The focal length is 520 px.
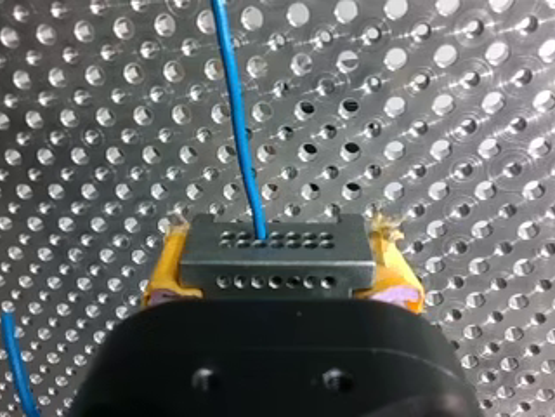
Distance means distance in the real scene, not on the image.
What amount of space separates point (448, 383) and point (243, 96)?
18.8cm

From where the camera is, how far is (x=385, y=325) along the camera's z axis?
0.080m

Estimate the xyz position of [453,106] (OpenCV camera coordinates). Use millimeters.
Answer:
(76, -44, 225)

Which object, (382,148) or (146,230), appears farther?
(146,230)

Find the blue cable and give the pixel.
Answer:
(238, 112)

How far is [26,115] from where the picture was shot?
0.267 meters

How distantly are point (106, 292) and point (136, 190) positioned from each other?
7.6cm

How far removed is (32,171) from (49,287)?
0.252 feet

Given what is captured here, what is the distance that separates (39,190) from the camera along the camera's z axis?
287 mm

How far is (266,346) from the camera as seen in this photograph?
7.7cm

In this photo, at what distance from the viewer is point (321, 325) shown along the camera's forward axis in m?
0.081

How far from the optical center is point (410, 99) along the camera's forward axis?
226 mm

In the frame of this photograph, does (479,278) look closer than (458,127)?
No

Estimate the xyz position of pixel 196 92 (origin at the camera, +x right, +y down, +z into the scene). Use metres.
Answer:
(-0.038, -0.055, 0.246)

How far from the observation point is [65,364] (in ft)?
1.134

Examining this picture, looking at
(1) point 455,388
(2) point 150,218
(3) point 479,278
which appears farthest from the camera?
(2) point 150,218

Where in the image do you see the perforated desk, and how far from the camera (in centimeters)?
(515, 131), 22.4 centimeters

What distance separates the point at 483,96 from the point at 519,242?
7.3 centimetres

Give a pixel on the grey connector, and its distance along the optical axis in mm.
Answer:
(273,252), 119 mm

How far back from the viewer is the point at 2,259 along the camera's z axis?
315 millimetres
